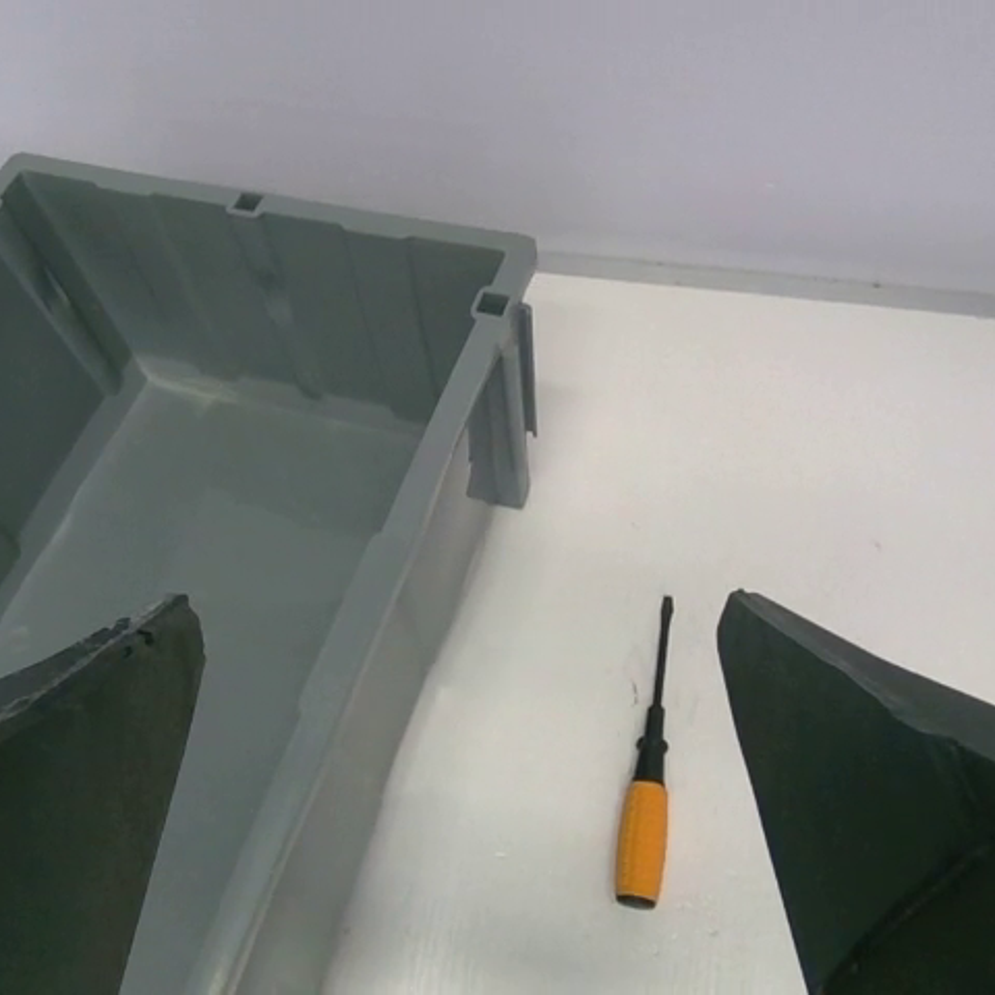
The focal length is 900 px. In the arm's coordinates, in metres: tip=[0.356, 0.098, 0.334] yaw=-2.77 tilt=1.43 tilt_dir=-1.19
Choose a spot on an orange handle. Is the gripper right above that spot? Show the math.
Orange handle: at (647, 799)
Spot straight below the gripper: (530, 898)
Error right in the image ≈ 0.057 m
Error up in the image ≈ 0.040 m
Image right, in the arm's axes = (cos(yaw), sin(yaw)) = (cos(-2.77), sin(-2.77)) = (-0.932, -0.363)
Image up, in the arm's axes = (-sin(yaw), cos(yaw)) = (0.363, -0.932)
Move = error right * image right + error up * image up = 0.057 * (-0.932, -0.363) + 0.040 * (0.363, -0.932) = (-0.039, -0.058) m
Goal = tip + move = (0.356, 0.098) + (-0.039, -0.058) = (0.317, 0.040) m
Length of the move = sqrt((-0.039)^2 + (-0.058)^2) = 0.070 m
Lined up (within 0.02 m)? 0.070 >= 0.02, so no
